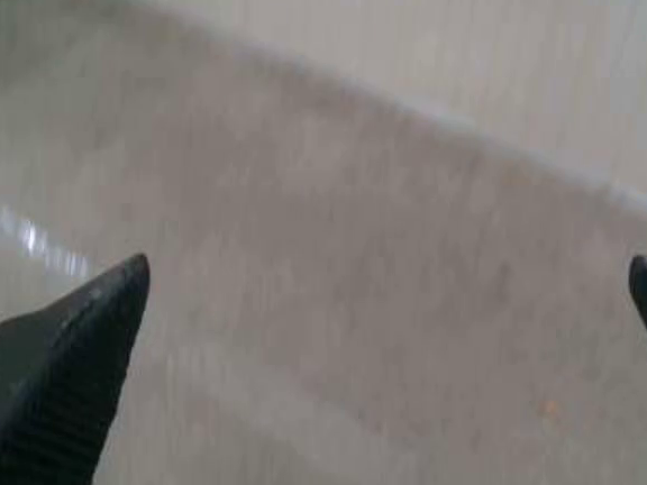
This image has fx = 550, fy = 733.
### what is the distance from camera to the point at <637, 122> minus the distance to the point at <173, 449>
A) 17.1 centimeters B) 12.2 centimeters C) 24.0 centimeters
C

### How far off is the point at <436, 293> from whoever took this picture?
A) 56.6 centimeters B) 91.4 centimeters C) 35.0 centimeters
A

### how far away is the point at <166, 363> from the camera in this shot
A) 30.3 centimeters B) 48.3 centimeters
B

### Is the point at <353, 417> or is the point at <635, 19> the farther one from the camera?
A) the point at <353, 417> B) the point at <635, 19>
B

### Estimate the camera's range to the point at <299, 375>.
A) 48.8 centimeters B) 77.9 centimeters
A

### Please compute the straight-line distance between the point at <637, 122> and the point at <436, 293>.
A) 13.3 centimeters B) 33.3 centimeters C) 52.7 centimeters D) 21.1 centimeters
B

